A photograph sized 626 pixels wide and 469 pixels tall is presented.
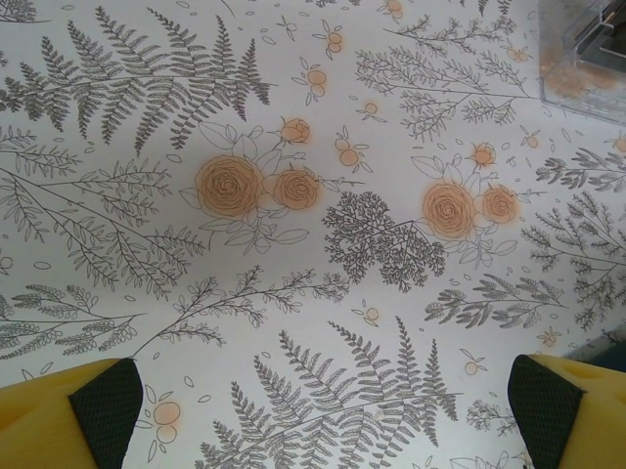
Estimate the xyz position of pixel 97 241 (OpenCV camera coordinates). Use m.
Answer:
(-0.120, 0.004, 0.207)

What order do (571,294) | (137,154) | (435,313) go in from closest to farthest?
(137,154) → (435,313) → (571,294)

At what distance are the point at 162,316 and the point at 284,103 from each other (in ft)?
0.50

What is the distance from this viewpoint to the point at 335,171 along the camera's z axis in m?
0.25

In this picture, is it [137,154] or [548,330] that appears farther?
[548,330]

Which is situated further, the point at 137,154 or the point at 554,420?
the point at 137,154

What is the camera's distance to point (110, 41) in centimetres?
23.3

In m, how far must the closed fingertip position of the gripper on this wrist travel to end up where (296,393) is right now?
0.13

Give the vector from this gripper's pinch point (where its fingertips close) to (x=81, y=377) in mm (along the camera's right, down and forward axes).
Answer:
(-51, -4, -15)

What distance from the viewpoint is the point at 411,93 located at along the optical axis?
0.28m

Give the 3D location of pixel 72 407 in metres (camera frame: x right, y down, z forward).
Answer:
(-0.046, 0.032, 0.071)

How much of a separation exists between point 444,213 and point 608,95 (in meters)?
0.20

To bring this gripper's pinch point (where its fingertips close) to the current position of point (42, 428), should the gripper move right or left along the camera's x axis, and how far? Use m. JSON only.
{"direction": "left", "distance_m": 0.048}

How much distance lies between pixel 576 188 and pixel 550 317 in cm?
10.6

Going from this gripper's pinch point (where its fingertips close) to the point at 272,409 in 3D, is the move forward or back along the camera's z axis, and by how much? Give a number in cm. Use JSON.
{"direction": "forward", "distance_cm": 11.4}

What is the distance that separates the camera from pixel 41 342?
190mm

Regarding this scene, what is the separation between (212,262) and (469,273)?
16.6cm

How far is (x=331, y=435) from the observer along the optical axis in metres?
0.21

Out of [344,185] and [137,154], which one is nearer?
[137,154]

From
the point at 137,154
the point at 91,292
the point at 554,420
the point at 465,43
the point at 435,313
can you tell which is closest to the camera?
the point at 554,420

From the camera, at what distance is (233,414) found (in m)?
0.20

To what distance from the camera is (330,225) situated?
0.24 metres

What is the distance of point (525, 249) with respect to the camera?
269 millimetres

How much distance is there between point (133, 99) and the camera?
22.9cm

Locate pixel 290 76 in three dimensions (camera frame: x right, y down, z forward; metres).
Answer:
(-0.018, -0.107, 0.256)

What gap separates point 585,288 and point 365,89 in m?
0.21

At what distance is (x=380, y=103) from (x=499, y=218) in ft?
0.39
